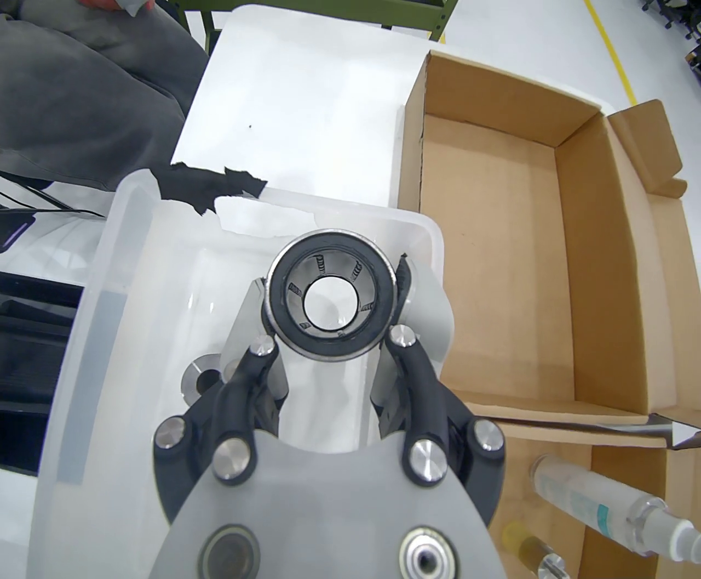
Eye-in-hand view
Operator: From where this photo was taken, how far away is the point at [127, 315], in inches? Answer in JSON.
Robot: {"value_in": 8.6}
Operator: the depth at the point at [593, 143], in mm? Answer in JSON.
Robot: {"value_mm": 268}
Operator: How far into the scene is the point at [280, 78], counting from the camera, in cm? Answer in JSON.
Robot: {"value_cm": 29.7}
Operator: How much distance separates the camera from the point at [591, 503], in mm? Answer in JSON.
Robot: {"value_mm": 166}
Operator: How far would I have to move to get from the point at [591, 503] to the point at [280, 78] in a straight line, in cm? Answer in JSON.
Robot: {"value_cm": 49.2}
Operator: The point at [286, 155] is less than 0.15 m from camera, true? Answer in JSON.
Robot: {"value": false}
